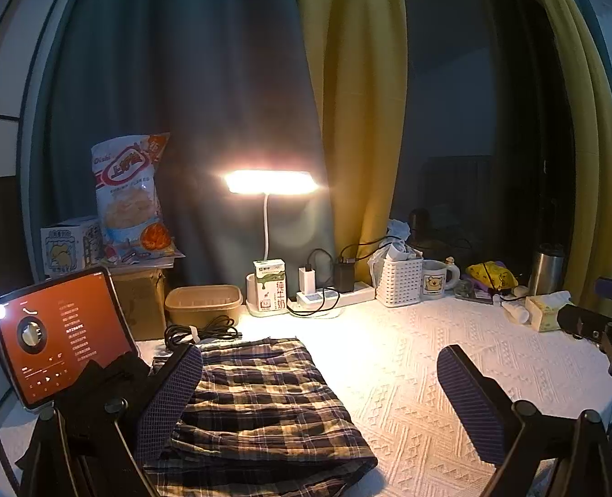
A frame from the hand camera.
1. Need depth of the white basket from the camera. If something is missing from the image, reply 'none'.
Approximately 60.7 cm
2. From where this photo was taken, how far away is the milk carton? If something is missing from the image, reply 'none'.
Approximately 59.4 cm
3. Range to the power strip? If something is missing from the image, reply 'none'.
Approximately 64.2 cm
